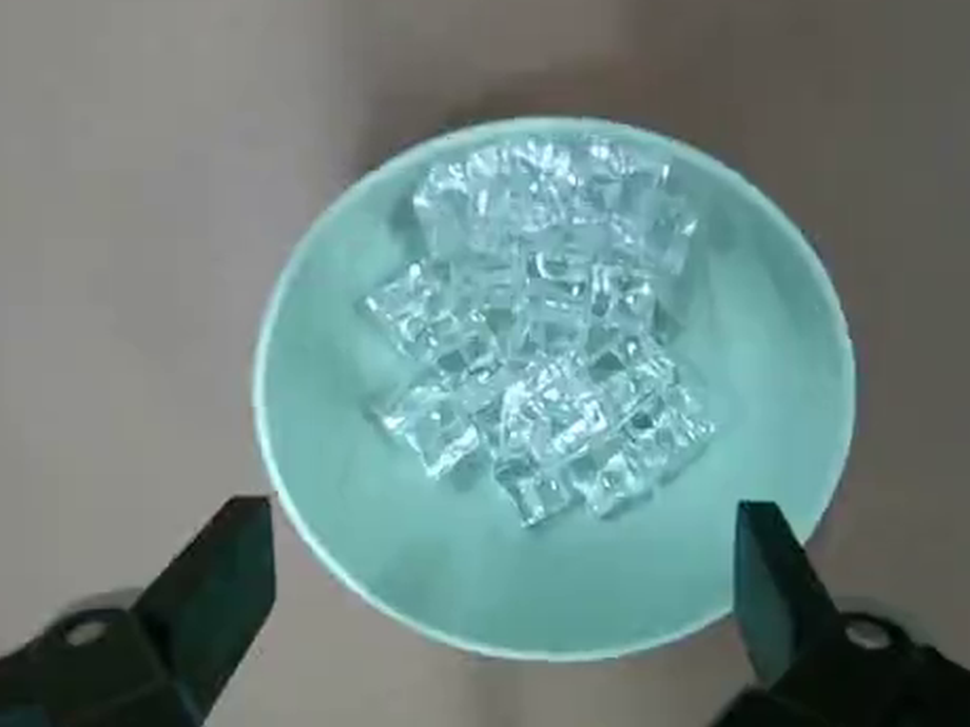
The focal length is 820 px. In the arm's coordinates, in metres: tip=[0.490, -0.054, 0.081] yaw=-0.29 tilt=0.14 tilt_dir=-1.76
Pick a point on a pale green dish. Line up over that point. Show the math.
Pale green dish: at (802, 409)
Where the gripper would land: (521, 373)
Error right in the image: about 0.068 m
Error up in the image: about 0.002 m
Image right, in the arm's axes = (cos(yaw), sin(yaw)) = (cos(-0.29), sin(-0.29)) = (0.958, -0.286)
Image up, in the arm's axes = (-sin(yaw), cos(yaw)) = (0.286, 0.958)
Move = error right * image right + error up * image up = 0.068 * (0.958, -0.286) + 0.002 * (0.286, 0.958) = (0.066, -0.018) m
New position = tip + move = (0.490, -0.054) + (0.066, -0.018) = (0.556, -0.072) m
Distance to move = sqrt(0.066^2 + (-0.018)^2) = 0.068 m
Lined up already (within 0.02 m)? 0.068 >= 0.02, so no
